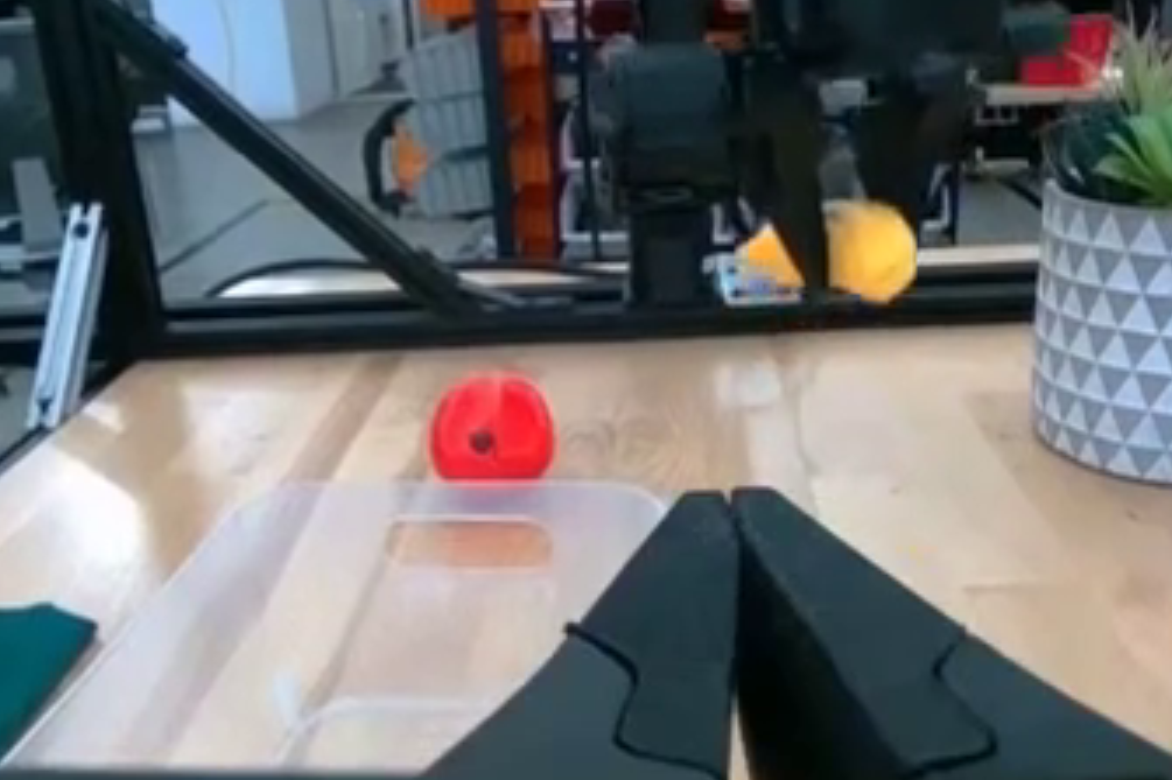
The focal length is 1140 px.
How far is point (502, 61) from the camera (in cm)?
261.2
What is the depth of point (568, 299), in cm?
77.8
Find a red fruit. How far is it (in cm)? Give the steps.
Position in the image: (495, 421)
Opposite edges: (432, 428), (551, 428)
Size in pixels = 551 - 432 = 119 px
Physical size ≈ 5.5 cm
Distance from the camera = focal length · physical size / size in pixels = 1140 · 5.5 / 119 = 52.7 cm
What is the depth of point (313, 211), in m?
0.73
